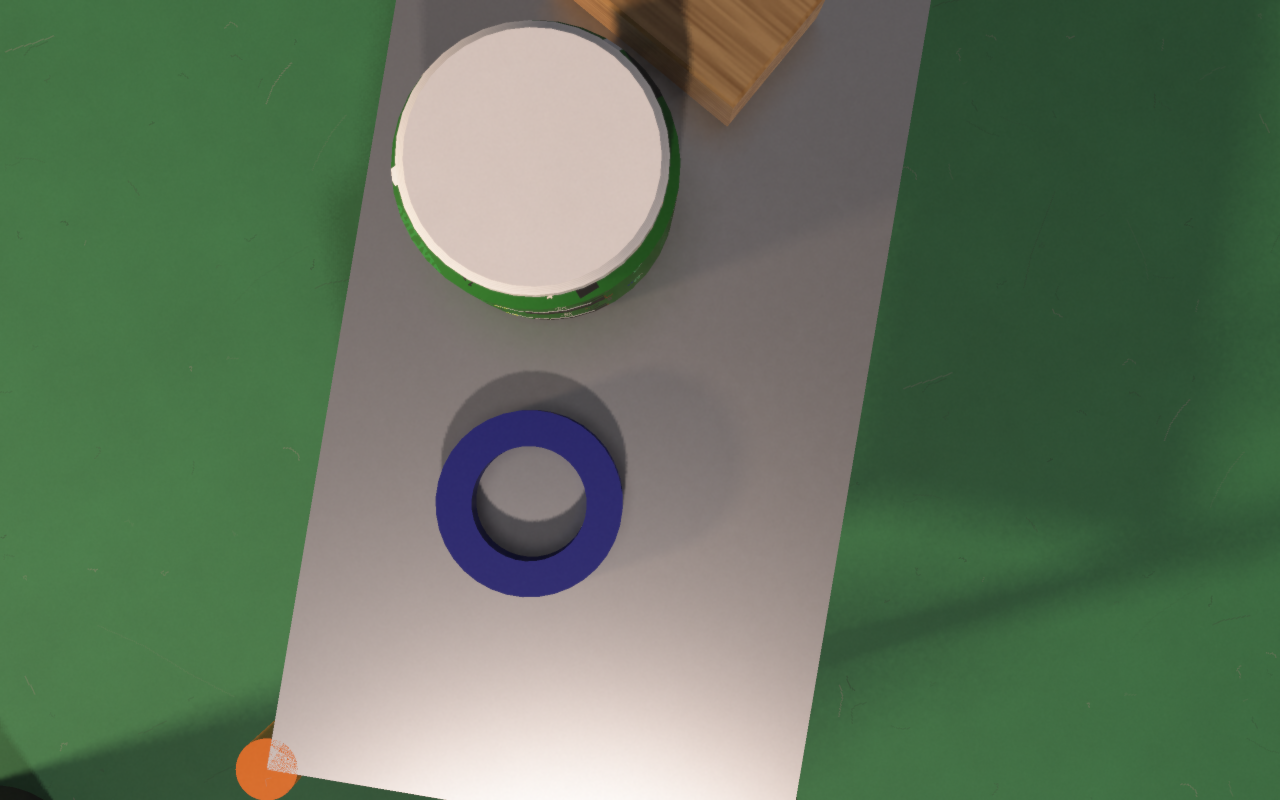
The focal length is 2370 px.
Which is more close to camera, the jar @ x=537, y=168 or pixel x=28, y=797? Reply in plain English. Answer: Of the jar @ x=537, y=168 and pixel x=28, y=797, the shallower in depth is the jar @ x=537, y=168.
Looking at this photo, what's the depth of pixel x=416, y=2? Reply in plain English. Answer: The distance from the camera to pixel x=416, y=2 is 67.8 centimetres.
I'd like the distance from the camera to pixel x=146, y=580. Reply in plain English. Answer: Seen from the camera, pixel x=146, y=580 lies at a depth of 110.4 centimetres.
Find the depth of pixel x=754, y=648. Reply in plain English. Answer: Pixel x=754, y=648 is at a depth of 67.8 centimetres.
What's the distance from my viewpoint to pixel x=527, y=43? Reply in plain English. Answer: The estimated depth of pixel x=527, y=43 from the camera is 56.5 centimetres.
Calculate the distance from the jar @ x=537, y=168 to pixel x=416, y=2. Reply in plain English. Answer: The distance separating the jar @ x=537, y=168 and pixel x=416, y=2 is roughly 13.2 centimetres.
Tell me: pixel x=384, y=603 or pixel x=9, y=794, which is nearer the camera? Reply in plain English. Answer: Looking at pixel x=384, y=603 and pixel x=9, y=794, what sits nearer the lens is pixel x=384, y=603.
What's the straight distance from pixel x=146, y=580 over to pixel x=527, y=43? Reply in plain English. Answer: Measured point to point, pixel x=146, y=580 and pixel x=527, y=43 are 60.0 centimetres apart.
